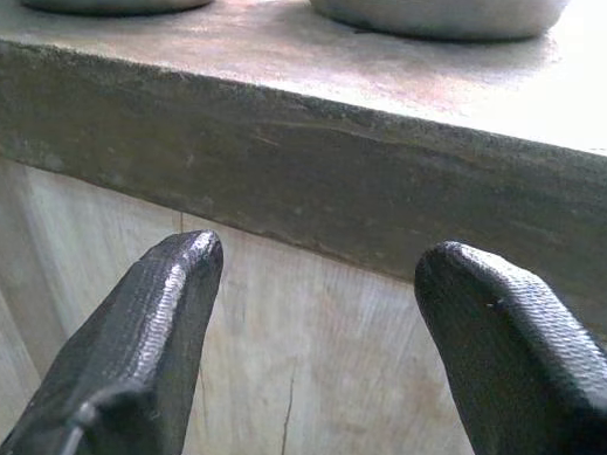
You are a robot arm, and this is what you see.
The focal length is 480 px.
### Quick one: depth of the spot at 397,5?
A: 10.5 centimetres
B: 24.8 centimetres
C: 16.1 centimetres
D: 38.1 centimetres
B

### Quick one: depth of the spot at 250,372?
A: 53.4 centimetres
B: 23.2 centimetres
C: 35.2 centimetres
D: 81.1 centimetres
C

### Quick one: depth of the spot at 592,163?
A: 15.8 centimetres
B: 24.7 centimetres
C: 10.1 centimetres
A

